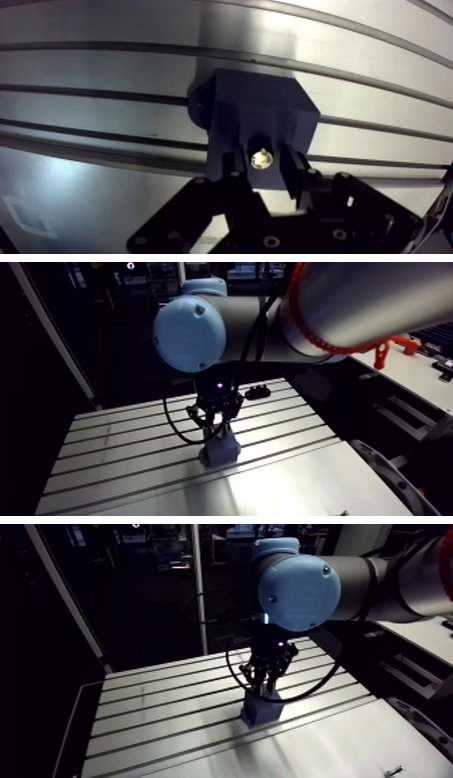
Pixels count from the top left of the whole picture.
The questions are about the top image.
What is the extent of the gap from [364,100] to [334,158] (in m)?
0.078

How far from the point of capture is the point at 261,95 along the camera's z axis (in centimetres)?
18.0

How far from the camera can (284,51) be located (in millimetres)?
217

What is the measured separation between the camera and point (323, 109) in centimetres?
24.5

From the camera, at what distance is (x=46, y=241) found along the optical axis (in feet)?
1.218

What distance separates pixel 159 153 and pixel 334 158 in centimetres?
20.2

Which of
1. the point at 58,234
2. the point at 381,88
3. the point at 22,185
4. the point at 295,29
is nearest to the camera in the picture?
the point at 295,29

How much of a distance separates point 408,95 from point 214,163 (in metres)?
0.239

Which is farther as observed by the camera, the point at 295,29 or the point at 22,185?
the point at 22,185

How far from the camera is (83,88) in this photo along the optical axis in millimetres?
240

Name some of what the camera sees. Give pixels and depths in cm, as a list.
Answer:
- dark blue block [263, 111]: 16.9 cm
- bolt [261, 158]: 17.4 cm

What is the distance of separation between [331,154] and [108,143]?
25.1cm

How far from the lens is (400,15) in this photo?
0.624ft

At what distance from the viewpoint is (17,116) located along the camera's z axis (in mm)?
250

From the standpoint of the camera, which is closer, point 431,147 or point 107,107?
point 107,107

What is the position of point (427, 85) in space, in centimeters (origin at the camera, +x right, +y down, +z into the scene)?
(24.7, -5.2, 22.5)

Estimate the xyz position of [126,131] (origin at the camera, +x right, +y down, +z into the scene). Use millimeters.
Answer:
(-95, 2, 261)

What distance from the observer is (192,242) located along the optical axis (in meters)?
0.114
